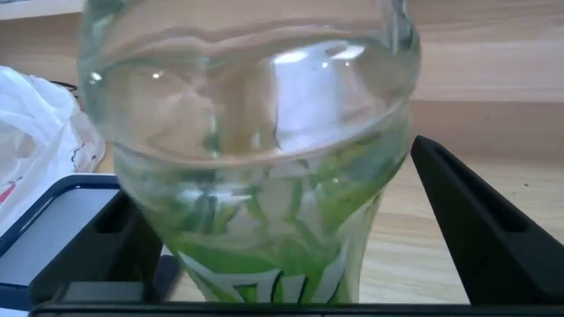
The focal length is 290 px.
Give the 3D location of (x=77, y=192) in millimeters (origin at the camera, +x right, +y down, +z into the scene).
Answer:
(-142, 25, 202)

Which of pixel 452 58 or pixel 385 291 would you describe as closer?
pixel 385 291

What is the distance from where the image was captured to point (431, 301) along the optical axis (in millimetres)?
192

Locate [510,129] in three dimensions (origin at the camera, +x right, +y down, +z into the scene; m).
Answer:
(0.263, -0.033, 0.312)

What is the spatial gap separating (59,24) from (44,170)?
14.48 inches

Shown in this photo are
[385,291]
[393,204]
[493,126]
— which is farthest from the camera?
[493,126]

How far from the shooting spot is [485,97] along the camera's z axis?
0.357 metres

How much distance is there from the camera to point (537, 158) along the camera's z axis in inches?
10.82

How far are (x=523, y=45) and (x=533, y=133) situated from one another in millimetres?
100

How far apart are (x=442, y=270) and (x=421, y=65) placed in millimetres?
259

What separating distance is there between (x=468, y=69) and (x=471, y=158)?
0.128 metres

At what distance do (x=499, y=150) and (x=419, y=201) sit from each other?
119 millimetres

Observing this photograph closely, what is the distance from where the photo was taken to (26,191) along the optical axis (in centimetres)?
25.6

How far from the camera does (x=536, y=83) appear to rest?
330 mm

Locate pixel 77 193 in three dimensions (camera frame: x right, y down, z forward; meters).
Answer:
(-0.142, 0.025, 0.201)

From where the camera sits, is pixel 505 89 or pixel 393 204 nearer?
pixel 393 204

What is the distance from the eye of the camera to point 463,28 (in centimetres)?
31.8

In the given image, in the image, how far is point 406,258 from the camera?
0.703 ft

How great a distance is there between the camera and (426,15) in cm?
32.0

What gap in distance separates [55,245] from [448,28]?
1.385 ft

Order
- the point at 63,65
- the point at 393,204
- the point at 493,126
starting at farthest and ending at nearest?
the point at 63,65
the point at 493,126
the point at 393,204

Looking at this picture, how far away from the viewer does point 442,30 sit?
1.066ft

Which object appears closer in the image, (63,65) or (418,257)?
(418,257)
